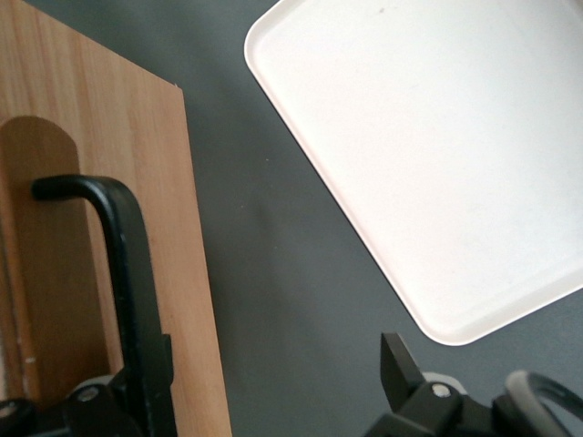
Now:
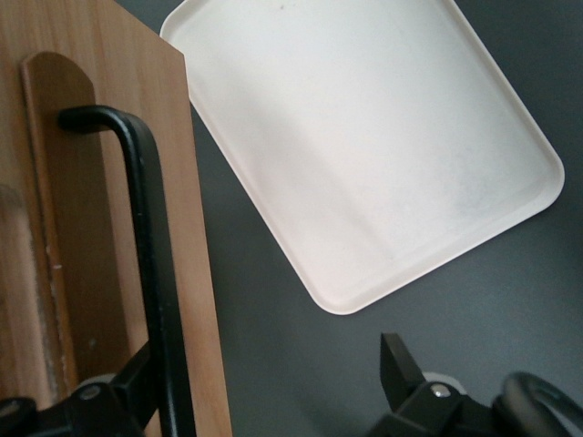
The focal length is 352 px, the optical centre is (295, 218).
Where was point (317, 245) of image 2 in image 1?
[423, 269]
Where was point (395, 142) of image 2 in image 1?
[515, 155]
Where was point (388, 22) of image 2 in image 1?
[507, 23]
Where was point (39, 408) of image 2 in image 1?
on the gripper
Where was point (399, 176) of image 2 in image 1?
[519, 192]
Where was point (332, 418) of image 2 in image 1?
out of view
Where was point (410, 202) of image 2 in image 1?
[532, 221]
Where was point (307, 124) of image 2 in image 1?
[412, 137]
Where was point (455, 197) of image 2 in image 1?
out of view
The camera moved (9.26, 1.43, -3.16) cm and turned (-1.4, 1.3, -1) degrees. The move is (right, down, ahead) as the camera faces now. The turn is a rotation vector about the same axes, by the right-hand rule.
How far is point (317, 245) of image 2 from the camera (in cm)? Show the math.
In image 1: (423, 269)
Lens distortion: small
With the camera's turn undone = (423, 269) rotated by (1.4, -1.3, 1) degrees = (413, 262)
Shift in x = 413 - 317 = 96 px
Pixels from centre = 413 - 295 = 118 px
Depth = (focal length × move right - pixels from centre × move ahead) / shift = (352 × 9.26 - 118 × (-3.16)) / 96 = (3259.52 - (-372.88)) / 96 = 3632.4 / 96 = 37.8 cm
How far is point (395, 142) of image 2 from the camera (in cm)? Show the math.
In image 1: (515, 155)
Lens distortion: small
With the camera's turn undone = (515, 155) rotated by (1.4, -1.3, 1) degrees = (506, 151)
Shift in x = 506 - 395 = 111 px
Pixels from centre = 506 - 295 = 211 px
Depth = (focal length × move right - pixels from centre × move ahead) / shift = (352 × 9.26 - 211 × (-3.16)) / 111 = (3259.52 - (-666.76)) / 111 = 3926.28 / 111 = 35.4 cm
